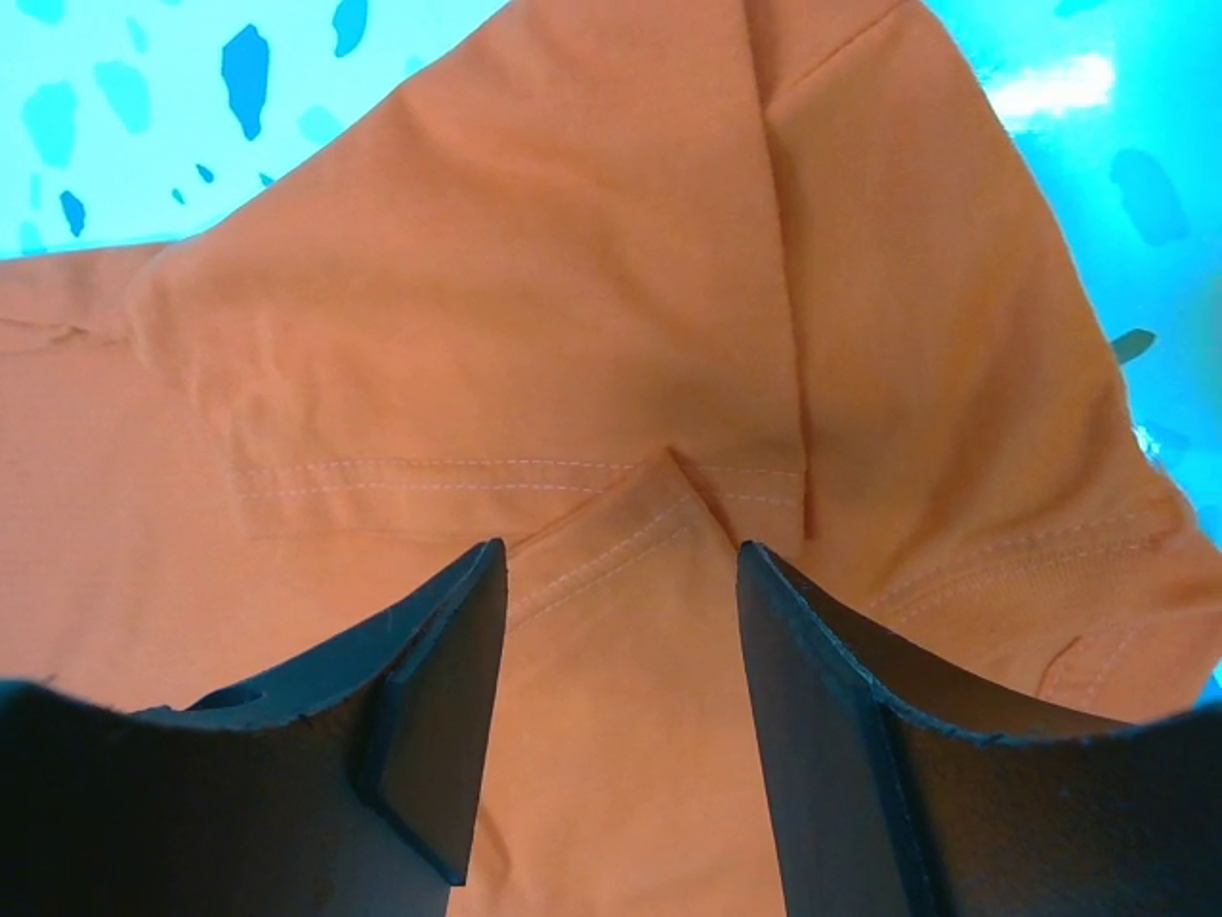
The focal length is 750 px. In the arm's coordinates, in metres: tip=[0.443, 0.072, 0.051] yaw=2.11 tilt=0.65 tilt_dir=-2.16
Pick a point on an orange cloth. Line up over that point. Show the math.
Orange cloth: at (659, 285)
Going straight down, the gripper lands at: (663, 507)
Gap right in the image ~ 0.001 m
Gap up in the image ~ 0.052 m
Image right, in the arm's axes = (cos(yaw), sin(yaw)) = (cos(2.11), sin(2.11)) = (-0.513, 0.858)
Image up, in the arm's axes = (-sin(yaw), cos(yaw)) = (-0.858, -0.513)
Move = gap right * image right + gap up * image up = 0.001 * (-0.513, 0.858) + 0.052 * (-0.858, -0.513) = (-0.045, -0.026) m
Goal = tip + move = (0.443, 0.072) + (-0.045, -0.026) = (0.398, 0.046) m
Length of the move = sqrt((-0.045)**2 + (-0.026)**2) = 0.052 m
Lined up to begin with (within 0.02 m)? 0.052 >= 0.02, so no
